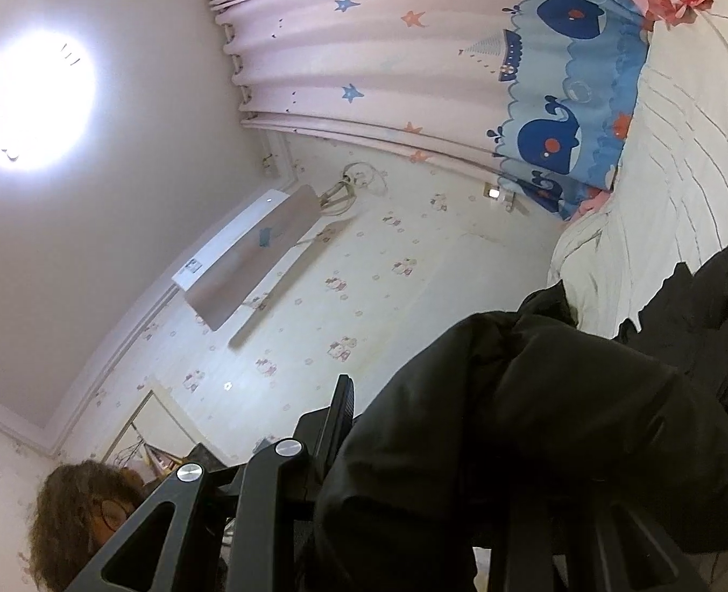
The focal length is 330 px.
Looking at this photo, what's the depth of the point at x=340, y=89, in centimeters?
139.5 cm.
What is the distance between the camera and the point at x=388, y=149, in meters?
1.513 m.
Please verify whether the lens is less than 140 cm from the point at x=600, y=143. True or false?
True.
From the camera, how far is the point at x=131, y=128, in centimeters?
131.6 cm.
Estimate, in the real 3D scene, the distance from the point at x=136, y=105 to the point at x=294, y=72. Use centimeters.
91.0 cm.
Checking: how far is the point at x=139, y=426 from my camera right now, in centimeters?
137.8 cm.
